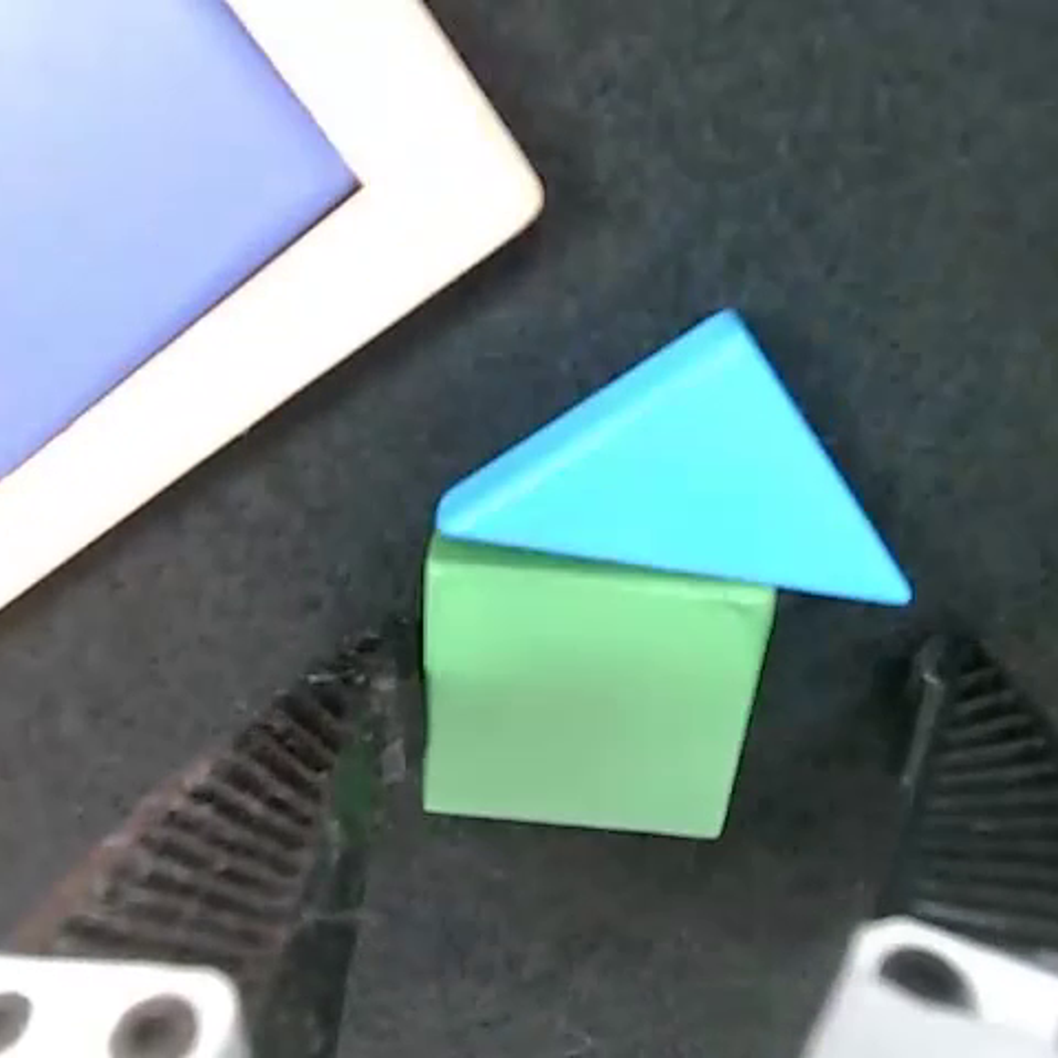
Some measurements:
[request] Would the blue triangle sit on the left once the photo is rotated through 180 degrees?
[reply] yes
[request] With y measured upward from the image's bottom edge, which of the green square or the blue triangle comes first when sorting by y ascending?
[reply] the green square
